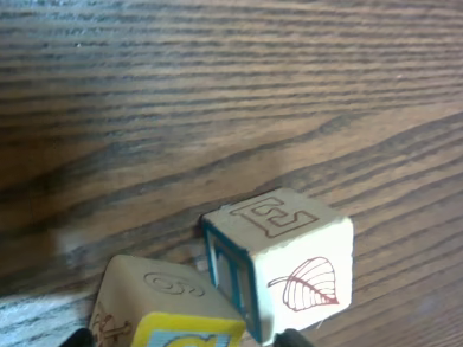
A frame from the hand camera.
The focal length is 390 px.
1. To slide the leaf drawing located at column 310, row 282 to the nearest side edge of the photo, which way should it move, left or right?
right
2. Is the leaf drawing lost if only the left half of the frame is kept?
yes
